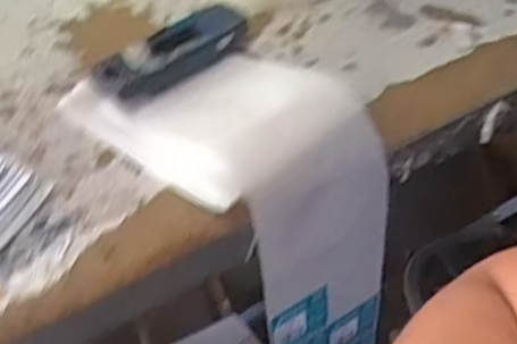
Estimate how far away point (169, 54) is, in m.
0.561
